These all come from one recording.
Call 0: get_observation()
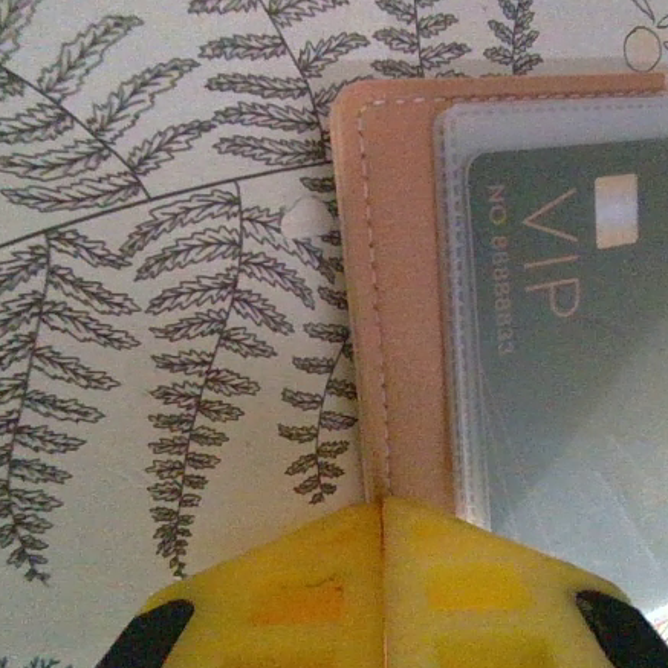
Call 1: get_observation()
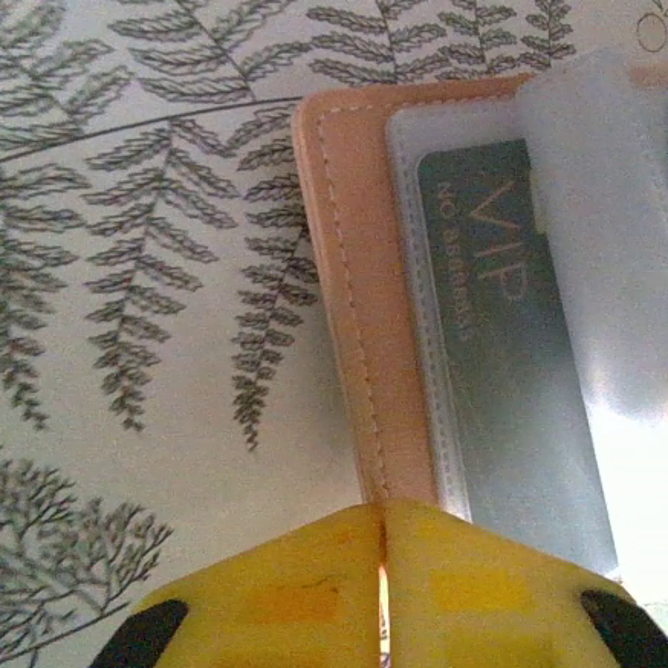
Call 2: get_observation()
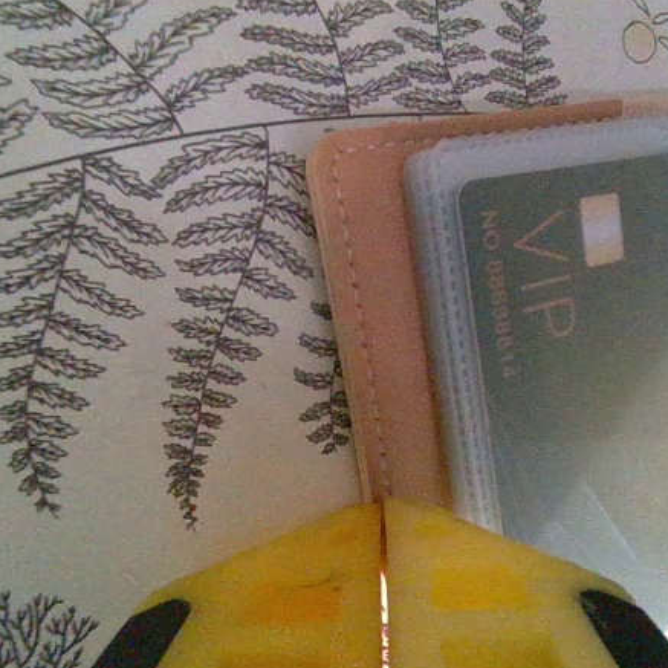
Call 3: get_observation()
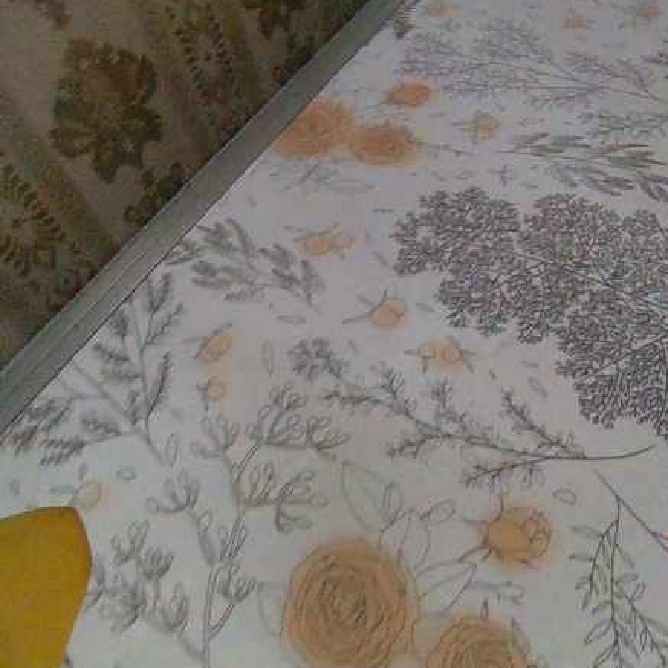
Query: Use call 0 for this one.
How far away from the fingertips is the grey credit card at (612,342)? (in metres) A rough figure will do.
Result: 0.05 meters.
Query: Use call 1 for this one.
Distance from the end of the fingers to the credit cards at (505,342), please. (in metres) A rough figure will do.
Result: 0.04 meters.
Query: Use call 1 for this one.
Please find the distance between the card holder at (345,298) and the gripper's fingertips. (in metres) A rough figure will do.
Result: 0.04 meters.
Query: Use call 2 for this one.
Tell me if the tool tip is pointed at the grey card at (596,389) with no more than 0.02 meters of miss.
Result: No.
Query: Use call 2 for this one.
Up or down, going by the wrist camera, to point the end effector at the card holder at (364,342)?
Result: Up.
